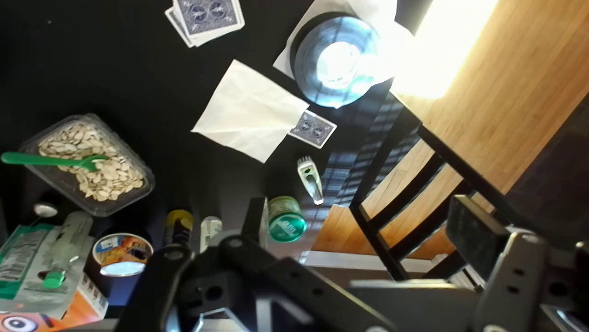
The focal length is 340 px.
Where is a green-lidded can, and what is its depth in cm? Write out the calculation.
Position in the image: (287, 227)
Edge pixels: (286, 196), (287, 242)
Size in the image = sqrt((287 - 286)^2 + (242 - 196)^2) = 46 px
True size: about 10.5 cm
Distance from the camera = focal length * true size / size in the image = 340 * 10.5 / 46 = 77.6 cm
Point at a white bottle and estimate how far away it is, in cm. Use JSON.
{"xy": [66, 249], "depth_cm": 62.5}
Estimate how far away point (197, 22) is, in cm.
53.6
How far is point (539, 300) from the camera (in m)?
0.08
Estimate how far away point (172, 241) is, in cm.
67.0
